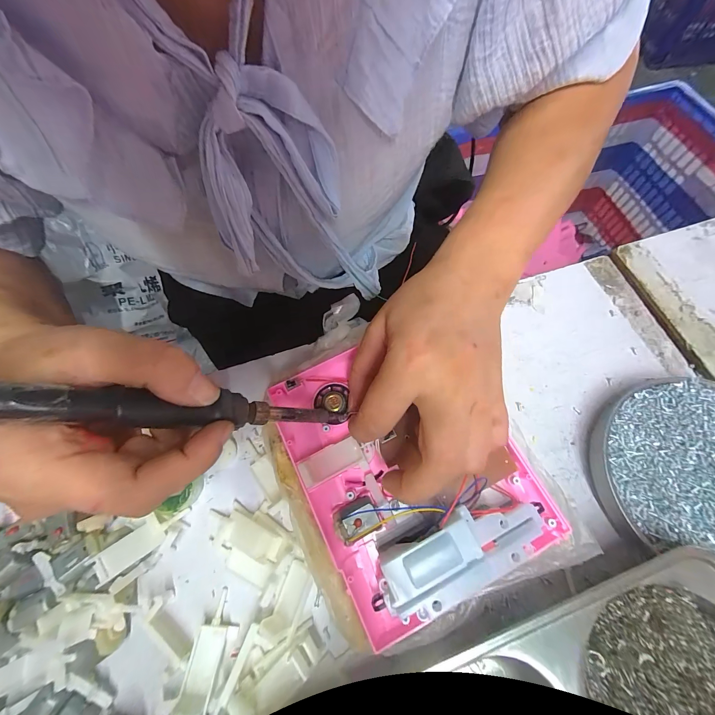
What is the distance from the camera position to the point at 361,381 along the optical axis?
0.197 metres

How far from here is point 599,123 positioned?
0.756 feet

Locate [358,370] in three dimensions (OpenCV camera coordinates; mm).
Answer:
(0, 8, 198)

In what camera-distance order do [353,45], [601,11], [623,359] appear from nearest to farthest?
1. [353,45]
2. [601,11]
3. [623,359]

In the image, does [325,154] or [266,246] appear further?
[266,246]

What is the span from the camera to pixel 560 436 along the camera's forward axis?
24.1cm

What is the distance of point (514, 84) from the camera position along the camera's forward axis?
203 mm

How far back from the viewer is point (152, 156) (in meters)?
0.161

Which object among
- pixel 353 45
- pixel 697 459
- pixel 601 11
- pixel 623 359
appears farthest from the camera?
pixel 623 359

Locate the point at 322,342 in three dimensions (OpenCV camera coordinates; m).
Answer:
(-0.027, -0.012, 0.241)

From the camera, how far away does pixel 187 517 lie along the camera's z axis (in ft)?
0.736

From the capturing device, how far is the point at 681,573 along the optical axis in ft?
0.543

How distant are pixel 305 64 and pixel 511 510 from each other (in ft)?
0.861

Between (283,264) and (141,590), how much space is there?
25.0cm

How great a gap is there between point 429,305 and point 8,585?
0.320m

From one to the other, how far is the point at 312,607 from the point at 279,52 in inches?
12.57

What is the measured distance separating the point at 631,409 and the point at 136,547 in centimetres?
36.2

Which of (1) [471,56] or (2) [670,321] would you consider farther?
(2) [670,321]

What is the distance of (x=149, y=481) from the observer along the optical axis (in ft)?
0.381

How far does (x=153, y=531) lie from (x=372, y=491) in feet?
0.506

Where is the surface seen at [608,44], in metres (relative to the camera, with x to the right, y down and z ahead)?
(0.165, -0.205, 0.200)

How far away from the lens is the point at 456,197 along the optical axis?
0.427m

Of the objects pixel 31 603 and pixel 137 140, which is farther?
pixel 31 603
